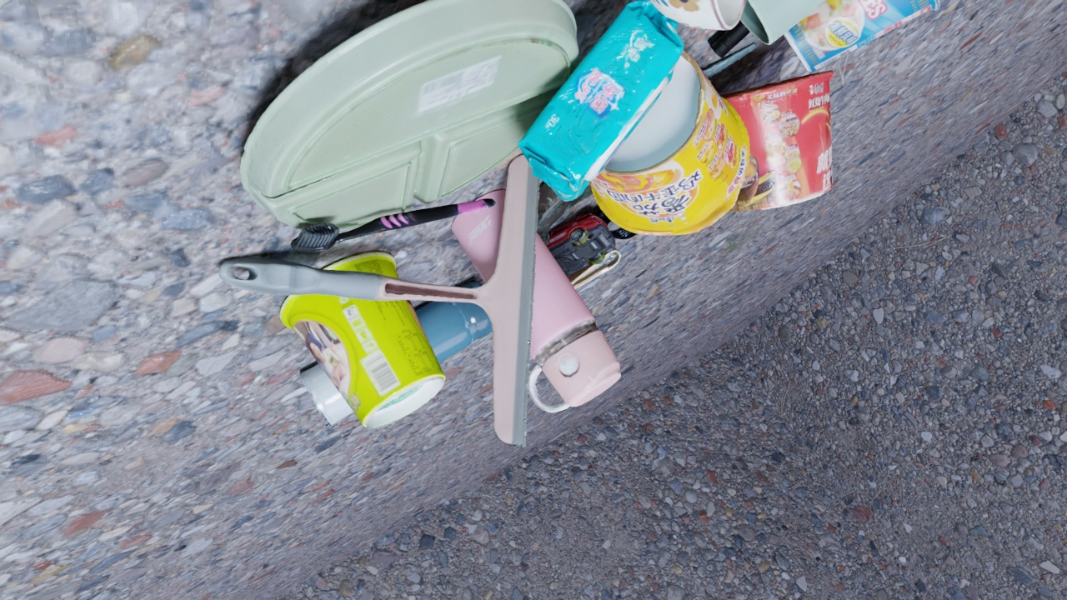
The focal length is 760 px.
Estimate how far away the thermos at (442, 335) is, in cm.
81.9
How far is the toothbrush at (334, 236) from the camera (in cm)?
54.9
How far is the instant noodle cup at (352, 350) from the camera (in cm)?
66.0
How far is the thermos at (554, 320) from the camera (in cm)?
68.4
